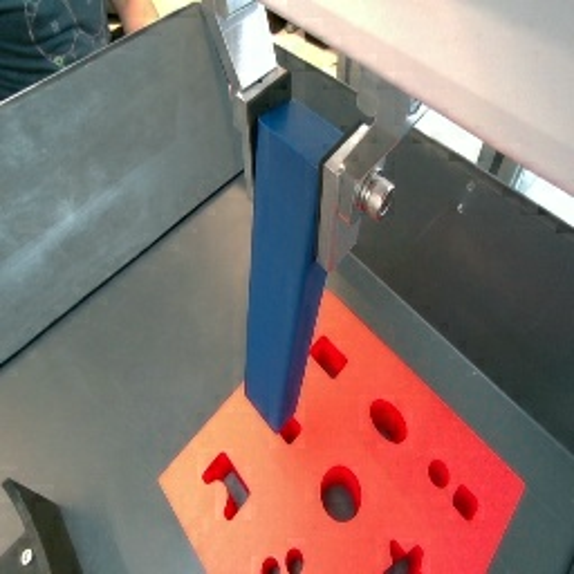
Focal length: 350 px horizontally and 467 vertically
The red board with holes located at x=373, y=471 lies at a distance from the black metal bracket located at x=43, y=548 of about 285 mm.
